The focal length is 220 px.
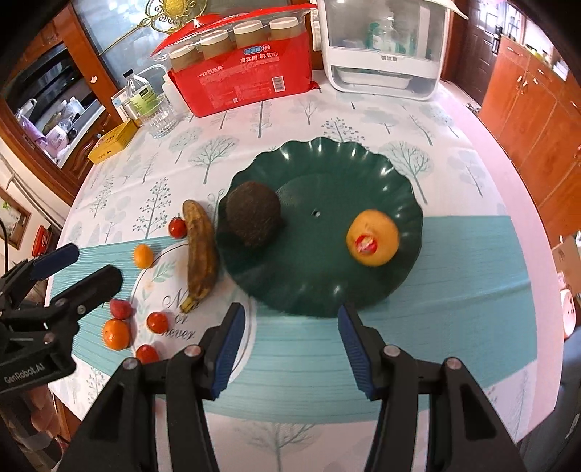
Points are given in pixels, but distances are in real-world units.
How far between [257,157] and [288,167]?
0.04m

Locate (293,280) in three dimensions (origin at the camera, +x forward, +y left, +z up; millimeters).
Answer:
(230, -3, -32)

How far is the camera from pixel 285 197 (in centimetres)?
27.6

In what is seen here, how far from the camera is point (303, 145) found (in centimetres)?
29.0

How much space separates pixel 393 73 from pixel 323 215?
0.36 m

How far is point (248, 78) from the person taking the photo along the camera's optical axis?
34.7 cm

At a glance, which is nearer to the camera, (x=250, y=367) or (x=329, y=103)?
(x=250, y=367)

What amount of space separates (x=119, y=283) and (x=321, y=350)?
0.617 feet

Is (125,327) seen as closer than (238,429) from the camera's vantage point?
No

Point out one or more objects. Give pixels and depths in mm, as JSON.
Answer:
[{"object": "tablecloth among small tomatoes", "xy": [137, 333], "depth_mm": 238}, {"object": "spotted brown banana", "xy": [200, 254], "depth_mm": 234}, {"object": "brown rough round fruit", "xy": [253, 214], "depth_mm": 221}, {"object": "red sticker", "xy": [366, 244], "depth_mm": 191}, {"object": "dark green scalloped plate", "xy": [327, 160], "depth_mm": 285}]

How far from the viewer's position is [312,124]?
1.138ft

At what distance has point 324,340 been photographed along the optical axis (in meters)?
0.21

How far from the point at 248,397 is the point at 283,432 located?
0.05m

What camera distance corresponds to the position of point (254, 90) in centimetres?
37.8

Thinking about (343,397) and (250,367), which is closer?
(343,397)

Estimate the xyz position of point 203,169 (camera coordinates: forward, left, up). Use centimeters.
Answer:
(33.8, 14.9, 13.6)

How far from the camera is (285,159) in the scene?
291 millimetres

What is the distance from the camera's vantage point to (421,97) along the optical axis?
345mm
